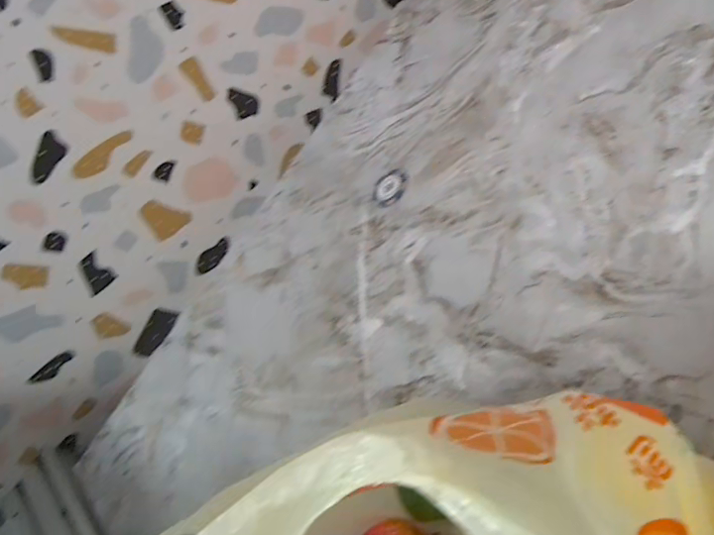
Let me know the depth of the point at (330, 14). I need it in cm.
That's 84.2 cm.
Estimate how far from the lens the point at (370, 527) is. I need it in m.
0.460 m from the camera.
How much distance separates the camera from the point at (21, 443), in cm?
84.2 cm from the camera.
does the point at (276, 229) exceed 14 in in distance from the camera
yes
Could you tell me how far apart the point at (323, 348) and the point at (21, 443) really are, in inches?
I get 15.1 in.
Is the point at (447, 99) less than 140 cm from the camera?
yes
